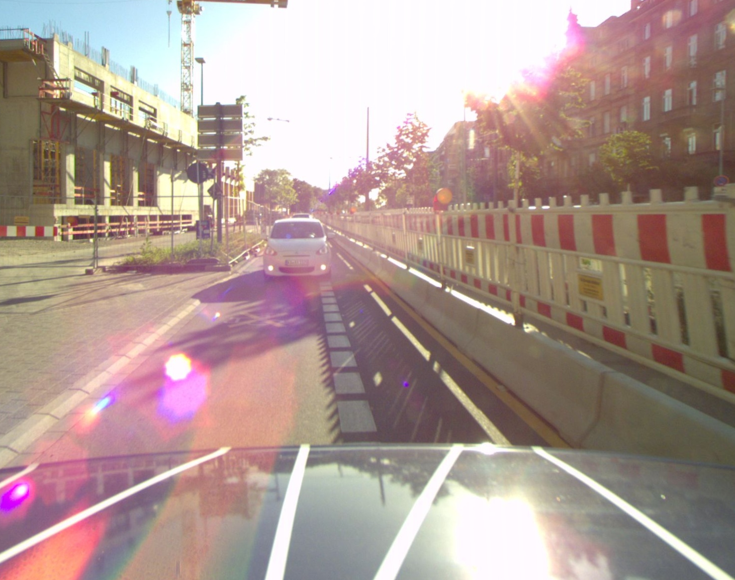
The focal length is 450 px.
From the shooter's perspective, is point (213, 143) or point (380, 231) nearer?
point (380, 231)

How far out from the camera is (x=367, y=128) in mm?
34085

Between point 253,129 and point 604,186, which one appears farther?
point 604,186

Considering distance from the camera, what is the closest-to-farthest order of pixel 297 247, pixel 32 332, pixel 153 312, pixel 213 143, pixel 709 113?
pixel 32 332 < pixel 153 312 < pixel 297 247 < pixel 213 143 < pixel 709 113

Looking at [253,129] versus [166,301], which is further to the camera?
[253,129]

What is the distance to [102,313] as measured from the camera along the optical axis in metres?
7.28

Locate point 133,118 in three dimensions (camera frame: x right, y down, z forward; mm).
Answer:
(-17465, -12626, 30102)

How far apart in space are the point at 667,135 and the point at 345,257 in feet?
115

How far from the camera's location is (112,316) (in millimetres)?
7193

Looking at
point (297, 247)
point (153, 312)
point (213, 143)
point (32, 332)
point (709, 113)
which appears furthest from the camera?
point (709, 113)

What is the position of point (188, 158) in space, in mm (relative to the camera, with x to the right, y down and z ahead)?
(-17577, -12613, 40779)

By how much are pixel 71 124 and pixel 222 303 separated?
73.4 feet

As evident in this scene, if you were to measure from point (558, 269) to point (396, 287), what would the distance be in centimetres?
587

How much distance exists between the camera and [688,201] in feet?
127

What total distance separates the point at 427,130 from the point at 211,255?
11.4 metres

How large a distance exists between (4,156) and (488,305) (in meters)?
26.9

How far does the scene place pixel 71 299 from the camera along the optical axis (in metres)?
8.19

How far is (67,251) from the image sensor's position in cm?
1822

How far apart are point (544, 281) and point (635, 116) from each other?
156ft

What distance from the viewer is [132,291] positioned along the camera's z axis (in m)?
9.26

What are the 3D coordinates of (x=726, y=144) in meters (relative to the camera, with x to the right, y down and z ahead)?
(24.76, -10.40, 34.31)

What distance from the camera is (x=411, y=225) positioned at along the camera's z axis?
7732mm

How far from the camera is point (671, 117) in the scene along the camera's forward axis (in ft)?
123
